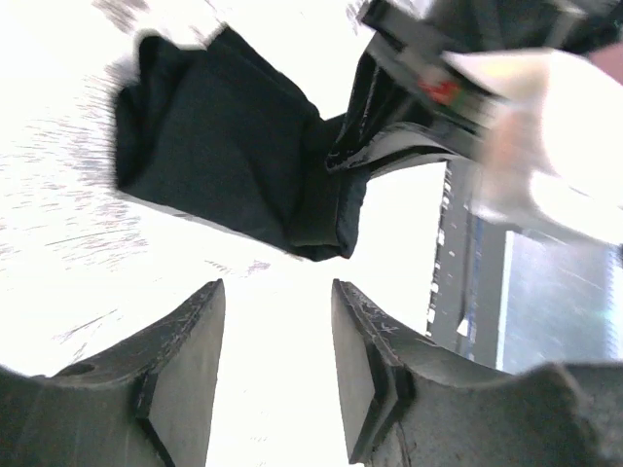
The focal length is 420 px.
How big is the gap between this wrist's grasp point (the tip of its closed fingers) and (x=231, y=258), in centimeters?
11.1

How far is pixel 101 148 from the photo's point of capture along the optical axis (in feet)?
0.689

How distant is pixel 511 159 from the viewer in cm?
12.5

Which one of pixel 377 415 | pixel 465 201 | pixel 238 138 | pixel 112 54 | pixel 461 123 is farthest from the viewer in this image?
pixel 465 201

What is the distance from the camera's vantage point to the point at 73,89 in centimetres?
20.4

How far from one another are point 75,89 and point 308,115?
0.146 meters

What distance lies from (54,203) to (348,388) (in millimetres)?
167

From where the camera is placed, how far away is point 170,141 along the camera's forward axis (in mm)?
222

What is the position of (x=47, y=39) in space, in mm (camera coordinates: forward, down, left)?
(198, -96, 130)

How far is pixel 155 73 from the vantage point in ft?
0.724

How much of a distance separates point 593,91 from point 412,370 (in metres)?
0.099

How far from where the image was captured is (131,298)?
21.3cm

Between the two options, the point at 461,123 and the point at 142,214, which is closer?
the point at 461,123

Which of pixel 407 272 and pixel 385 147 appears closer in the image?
pixel 385 147

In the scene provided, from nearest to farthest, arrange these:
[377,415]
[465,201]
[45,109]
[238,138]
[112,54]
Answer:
[377,415] → [45,109] → [112,54] → [238,138] → [465,201]

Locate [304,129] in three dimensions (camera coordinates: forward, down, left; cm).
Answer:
(28.9, -7.1, 0.5)

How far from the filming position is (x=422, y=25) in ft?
0.558

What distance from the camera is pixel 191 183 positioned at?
231 millimetres

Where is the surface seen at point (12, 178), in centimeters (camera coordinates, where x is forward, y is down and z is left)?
(18.3, -2.5, 13.8)

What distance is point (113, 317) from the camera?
0.676 ft

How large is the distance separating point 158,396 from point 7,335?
15.9 cm

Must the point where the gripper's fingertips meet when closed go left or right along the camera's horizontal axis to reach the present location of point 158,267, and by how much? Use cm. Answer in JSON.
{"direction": "left", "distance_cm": 7.3}

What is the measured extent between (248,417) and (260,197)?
0.442ft

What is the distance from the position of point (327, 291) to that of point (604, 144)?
0.670ft

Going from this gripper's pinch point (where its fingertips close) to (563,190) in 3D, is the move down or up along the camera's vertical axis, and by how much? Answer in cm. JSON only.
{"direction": "up", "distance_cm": 3.2}

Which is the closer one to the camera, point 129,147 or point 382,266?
point 129,147

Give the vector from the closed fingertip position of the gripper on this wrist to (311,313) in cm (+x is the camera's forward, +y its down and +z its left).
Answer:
(14.0, 3.5, -1.0)
